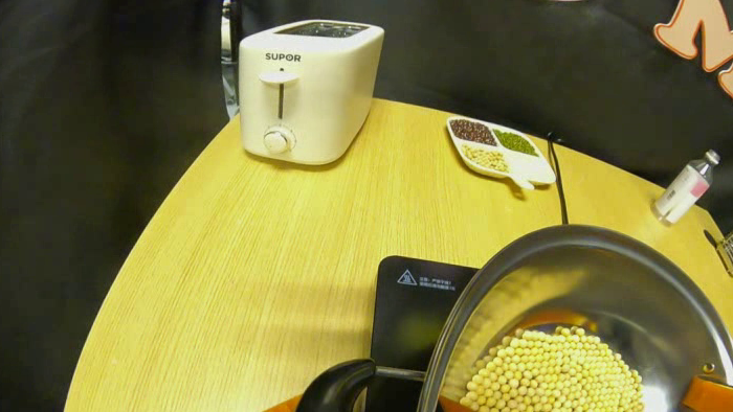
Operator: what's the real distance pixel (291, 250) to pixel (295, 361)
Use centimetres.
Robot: 11.2 cm
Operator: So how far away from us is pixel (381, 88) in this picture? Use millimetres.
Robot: 579 mm, roughly.
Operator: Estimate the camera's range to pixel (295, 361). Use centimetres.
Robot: Estimated at 20.6 cm.
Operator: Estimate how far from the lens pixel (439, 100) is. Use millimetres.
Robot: I'd estimate 579 mm.
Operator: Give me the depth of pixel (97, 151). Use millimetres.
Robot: Estimated at 293 mm.
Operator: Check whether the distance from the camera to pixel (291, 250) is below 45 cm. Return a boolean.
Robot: true
